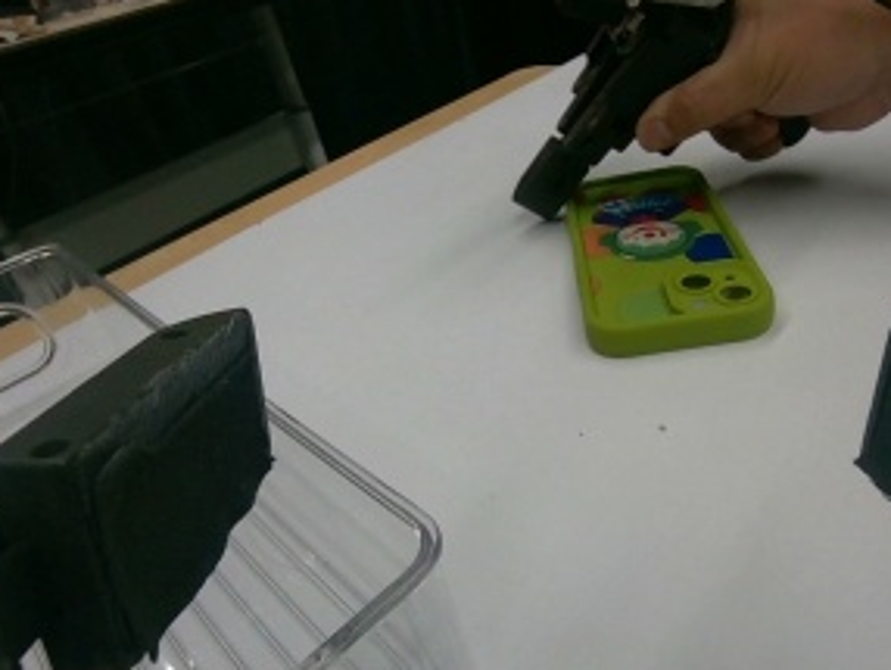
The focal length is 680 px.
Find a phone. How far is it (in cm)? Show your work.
Position in the image: (674, 291)
Endpoints: (579, 277), (747, 244)
Apparent span = sqrt((747 - 579)^2 + (277 - 244)^2) = 171 px
True span ≈ 7.5 cm
Distance from the camera = focal length * true span / apparent span = 680 * 7.5 / 171 = 29.8 cm
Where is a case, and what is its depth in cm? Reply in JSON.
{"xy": [316, 587], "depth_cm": 20.6}
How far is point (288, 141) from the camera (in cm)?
183.2
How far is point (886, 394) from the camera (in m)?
0.088
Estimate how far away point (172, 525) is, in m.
0.073
